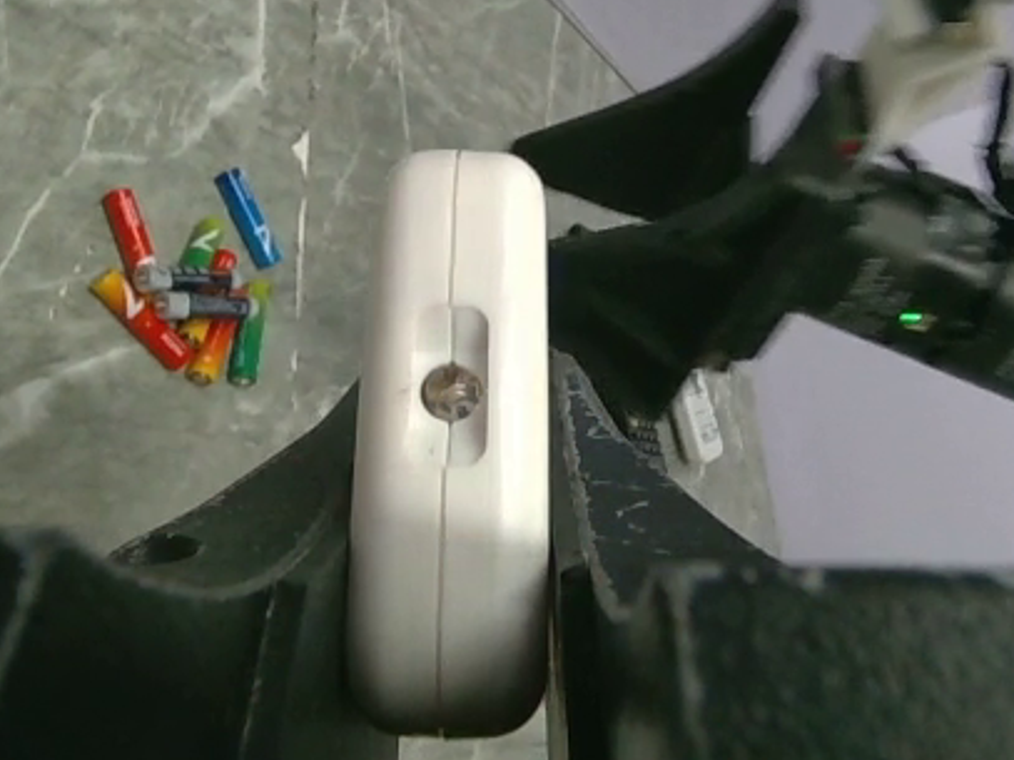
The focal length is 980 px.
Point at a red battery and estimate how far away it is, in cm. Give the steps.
Pixel: (120, 205)
Edges: (115, 189), (141, 265)
Span in the image = sqrt((141 - 115)^2 + (265 - 189)^2) = 80 px
Actual span ≈ 2.9 cm
Depth = focal length * actual span / span in the image = 980 * 2.9 / 80 = 35.5 cm
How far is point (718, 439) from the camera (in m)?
0.757
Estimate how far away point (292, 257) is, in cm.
43.2
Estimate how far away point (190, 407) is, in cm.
35.9
